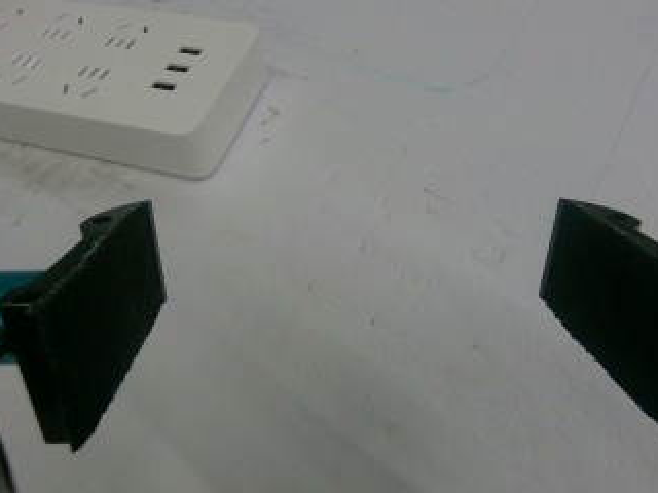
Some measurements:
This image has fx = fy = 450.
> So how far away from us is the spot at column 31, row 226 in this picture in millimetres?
203 mm
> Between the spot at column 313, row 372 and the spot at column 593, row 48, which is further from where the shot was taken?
the spot at column 593, row 48
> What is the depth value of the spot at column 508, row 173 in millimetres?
210 mm
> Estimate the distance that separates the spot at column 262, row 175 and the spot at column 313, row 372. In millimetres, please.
99 mm
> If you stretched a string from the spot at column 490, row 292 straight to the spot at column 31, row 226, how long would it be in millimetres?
205 mm
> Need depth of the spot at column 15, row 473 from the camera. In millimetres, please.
147 mm
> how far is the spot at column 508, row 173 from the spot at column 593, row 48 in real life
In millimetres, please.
116 mm
